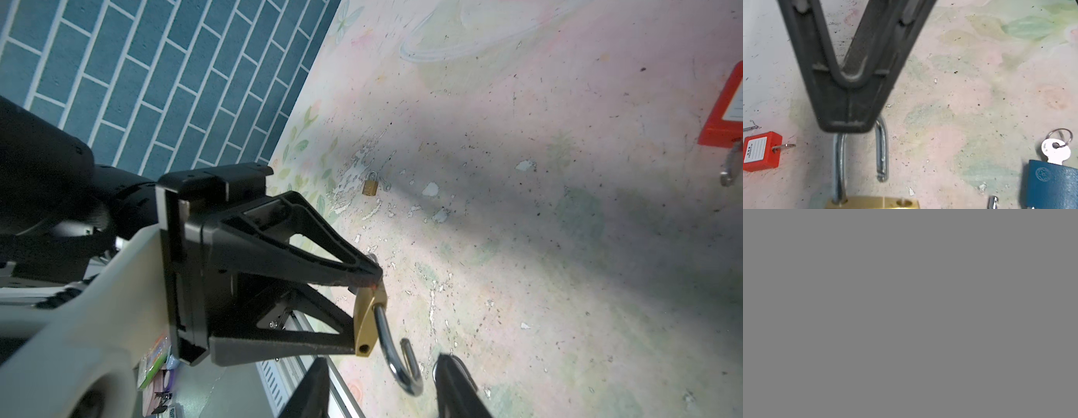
the key located at [1057, 149] camera distance - 22.8 cm
3D distance between the key located at [1057, 149] and the surface at [743, 178] - 34.4 cm
the open blue padlock located at [1057, 187] depth from viewpoint - 21.1 cm
the open blue padlock located at [1057, 187] to the surface at [880, 40] dist - 20.1 cm
